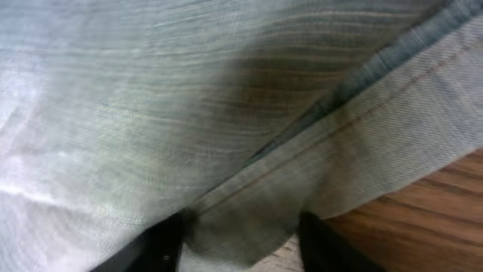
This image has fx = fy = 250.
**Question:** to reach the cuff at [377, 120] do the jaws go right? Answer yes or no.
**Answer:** yes

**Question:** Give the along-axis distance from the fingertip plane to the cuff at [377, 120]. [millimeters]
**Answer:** 7

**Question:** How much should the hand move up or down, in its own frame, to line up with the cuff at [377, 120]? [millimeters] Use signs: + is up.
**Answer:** 41

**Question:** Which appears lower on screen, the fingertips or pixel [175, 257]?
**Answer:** pixel [175, 257]

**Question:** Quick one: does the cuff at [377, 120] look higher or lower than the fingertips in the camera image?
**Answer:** higher

